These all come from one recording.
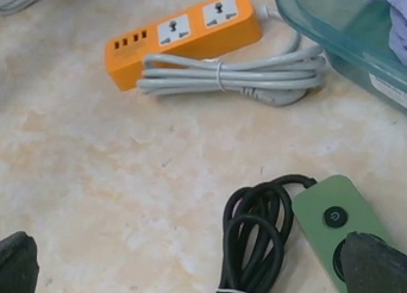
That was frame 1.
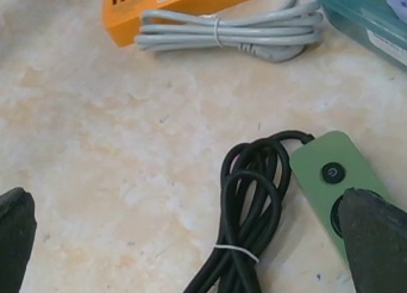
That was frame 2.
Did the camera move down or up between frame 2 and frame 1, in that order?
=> Up
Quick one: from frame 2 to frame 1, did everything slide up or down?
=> Down
